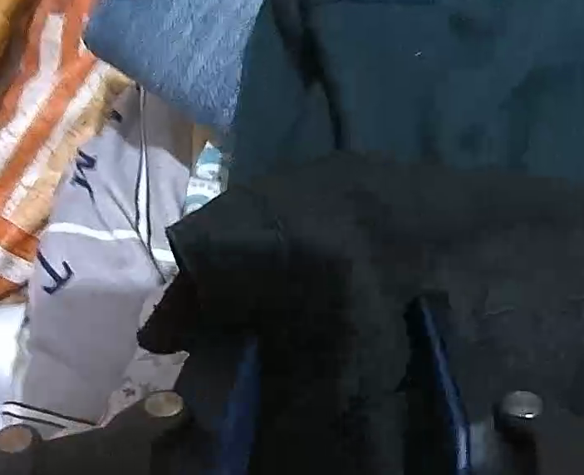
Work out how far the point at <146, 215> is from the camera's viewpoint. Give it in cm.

The estimated depth of the point at <146, 215> from the camera is 18.1 centimetres.

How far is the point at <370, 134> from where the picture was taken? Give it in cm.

From where the picture was taken, the point at <370, 134> is about 12.9 centimetres away.

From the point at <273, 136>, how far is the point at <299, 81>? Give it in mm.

The real-world distance between the point at <273, 136> and the point at <299, 81> is approximately 16 millimetres.

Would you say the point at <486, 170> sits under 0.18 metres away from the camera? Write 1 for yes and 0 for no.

1

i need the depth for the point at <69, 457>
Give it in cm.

The z-distance from the camera to the point at <69, 457> is 7.0 centimetres.

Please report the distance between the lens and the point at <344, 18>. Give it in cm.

The distance between the lens and the point at <344, 18> is 12.7 centimetres.

